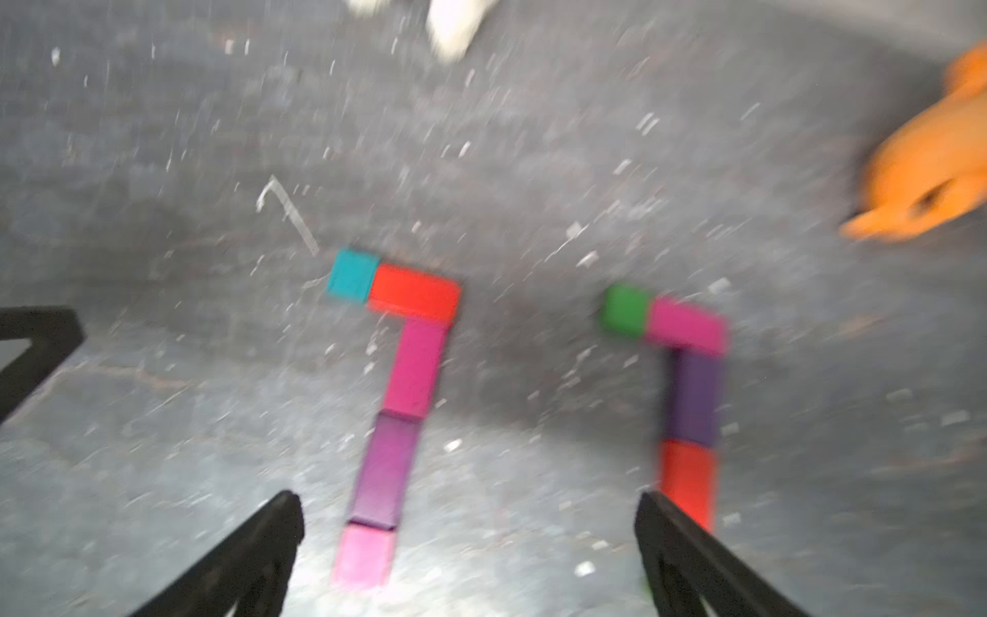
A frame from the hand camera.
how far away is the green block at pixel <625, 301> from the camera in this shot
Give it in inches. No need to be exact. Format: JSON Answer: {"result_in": 10}
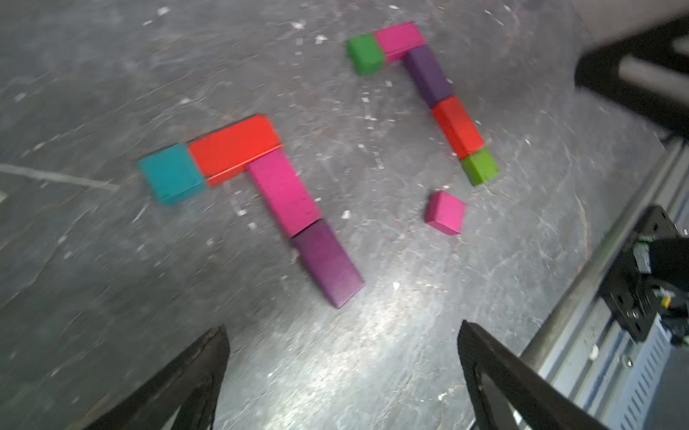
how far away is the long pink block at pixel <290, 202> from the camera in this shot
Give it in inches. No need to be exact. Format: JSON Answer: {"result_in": 7}
